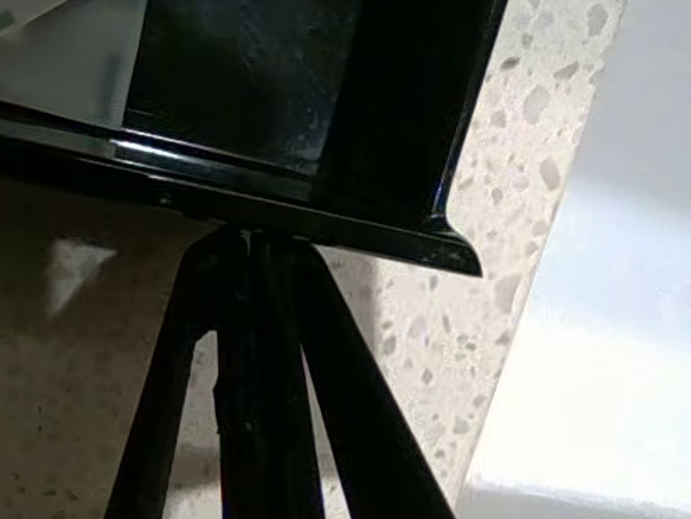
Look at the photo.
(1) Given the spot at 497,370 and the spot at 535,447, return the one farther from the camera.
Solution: spot at 535,447
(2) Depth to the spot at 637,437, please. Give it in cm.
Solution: 37.2
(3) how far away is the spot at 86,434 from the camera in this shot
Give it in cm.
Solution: 16.7
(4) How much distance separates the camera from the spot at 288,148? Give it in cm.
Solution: 15.3
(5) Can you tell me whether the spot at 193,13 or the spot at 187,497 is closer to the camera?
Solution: spot at 193,13
